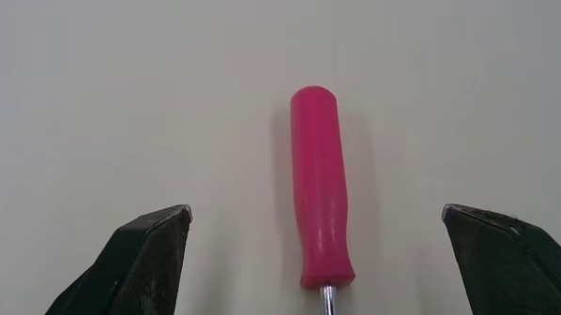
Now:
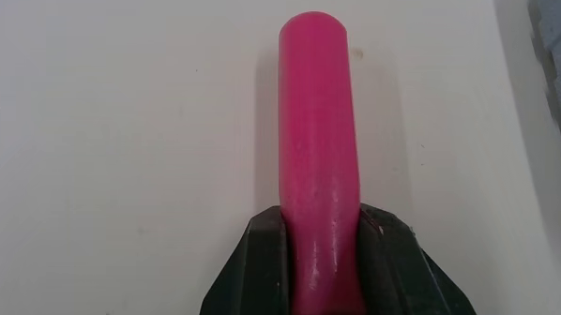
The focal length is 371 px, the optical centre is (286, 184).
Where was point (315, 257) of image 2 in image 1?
moved
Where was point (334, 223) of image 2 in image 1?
moved
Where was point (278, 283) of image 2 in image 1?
on the gripper
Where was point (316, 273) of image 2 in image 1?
moved
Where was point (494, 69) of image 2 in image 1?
out of view
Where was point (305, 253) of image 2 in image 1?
moved
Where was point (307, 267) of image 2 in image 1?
moved
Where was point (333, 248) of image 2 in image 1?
moved
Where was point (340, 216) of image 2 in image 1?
moved
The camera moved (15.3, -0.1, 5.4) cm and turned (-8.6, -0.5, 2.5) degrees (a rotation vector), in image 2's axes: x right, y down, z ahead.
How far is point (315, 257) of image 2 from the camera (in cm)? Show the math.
Same point in image 1: it moved, so can't triangulate
Depth by eye ≈ 8.0 cm
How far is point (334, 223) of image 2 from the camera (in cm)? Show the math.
Same point in image 1: it moved, so can't triangulate
Depth by eye ≈ 8.3 cm
